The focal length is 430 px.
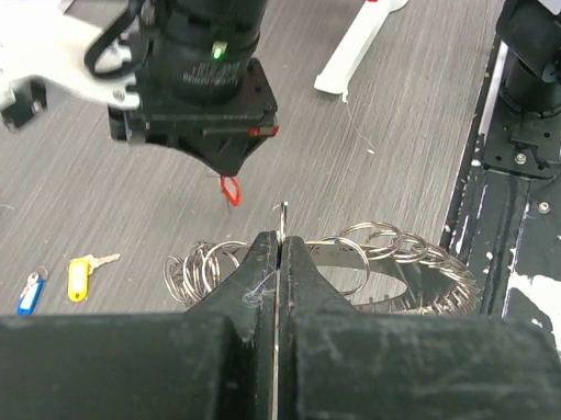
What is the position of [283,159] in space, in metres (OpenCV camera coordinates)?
(0.004, -0.059, 0.503)

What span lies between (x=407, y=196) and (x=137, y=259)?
0.307 metres

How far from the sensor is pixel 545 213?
41.6cm

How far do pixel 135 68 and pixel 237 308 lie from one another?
7.64 inches

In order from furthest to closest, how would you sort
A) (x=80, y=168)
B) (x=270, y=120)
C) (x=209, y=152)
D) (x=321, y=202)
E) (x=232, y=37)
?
(x=80, y=168) > (x=321, y=202) > (x=209, y=152) > (x=270, y=120) > (x=232, y=37)

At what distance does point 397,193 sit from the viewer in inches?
18.03

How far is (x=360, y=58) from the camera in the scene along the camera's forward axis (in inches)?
20.83

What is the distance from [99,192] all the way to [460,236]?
42.5 cm

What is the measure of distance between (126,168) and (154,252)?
0.417 ft

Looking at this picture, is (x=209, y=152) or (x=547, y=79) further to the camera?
(x=547, y=79)

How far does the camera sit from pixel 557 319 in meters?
0.379

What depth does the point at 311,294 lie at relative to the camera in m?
0.092

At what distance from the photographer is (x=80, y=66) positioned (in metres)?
0.220

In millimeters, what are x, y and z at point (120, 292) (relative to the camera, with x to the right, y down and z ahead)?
(-178, 91, 480)

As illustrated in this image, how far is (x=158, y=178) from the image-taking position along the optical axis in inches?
20.83

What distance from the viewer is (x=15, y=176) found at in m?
0.579

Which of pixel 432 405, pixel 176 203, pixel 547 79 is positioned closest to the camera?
pixel 432 405

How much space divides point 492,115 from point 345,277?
0.242 metres

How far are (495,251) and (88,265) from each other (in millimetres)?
438

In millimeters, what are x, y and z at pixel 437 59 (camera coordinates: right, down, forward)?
(191, -183, 515)

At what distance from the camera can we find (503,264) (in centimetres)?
40.7

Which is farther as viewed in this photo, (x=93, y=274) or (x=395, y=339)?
(x=93, y=274)

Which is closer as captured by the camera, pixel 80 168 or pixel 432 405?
pixel 432 405
